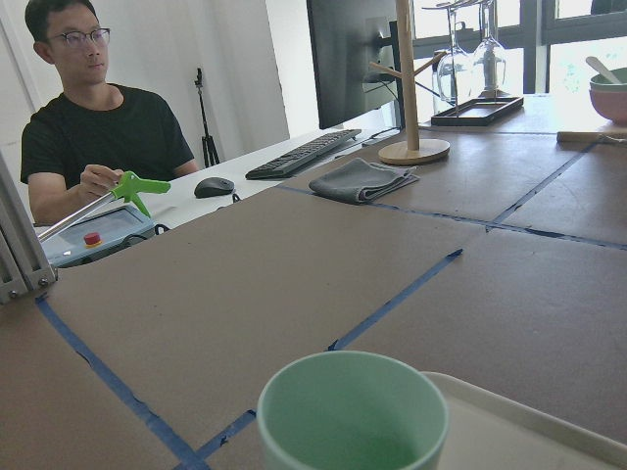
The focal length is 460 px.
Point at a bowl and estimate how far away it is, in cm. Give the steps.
Position in the image: (608, 103)
Edges: (608, 91), (608, 118)
Apparent size = 118 - 91 = 27 px
True size ≈ 4.6 cm
Distance from the camera = focal length × true size / apparent size = 460 × 4.6 / 27 = 78.4 cm
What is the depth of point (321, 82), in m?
0.995
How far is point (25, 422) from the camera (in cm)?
34.1
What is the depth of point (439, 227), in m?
0.531
